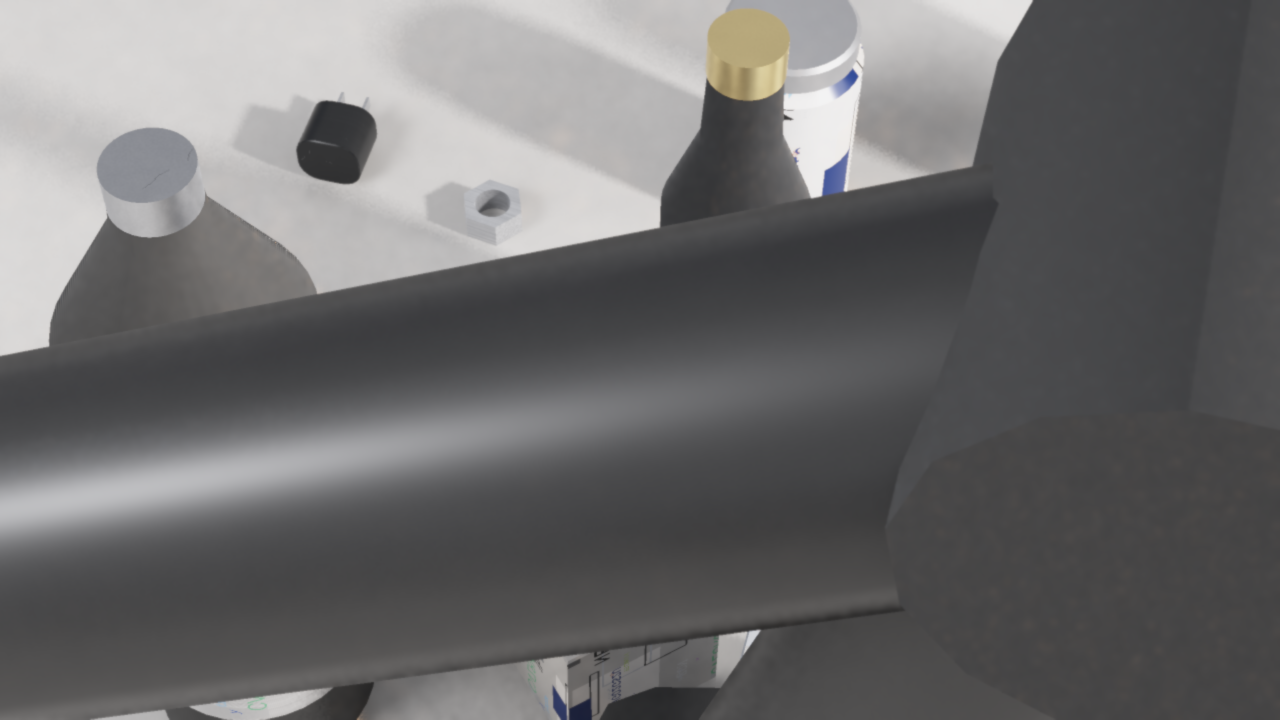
closer: point x=683, y=209 or the nut at x=489, y=200: Point x=683, y=209.
distance from point x=789, y=114 to point x=660, y=658: 25cm.
distance from camera to point x=660, y=658: 90cm.
distance between the charger at x=337, y=141 and the nut at x=489, y=200: 8cm.
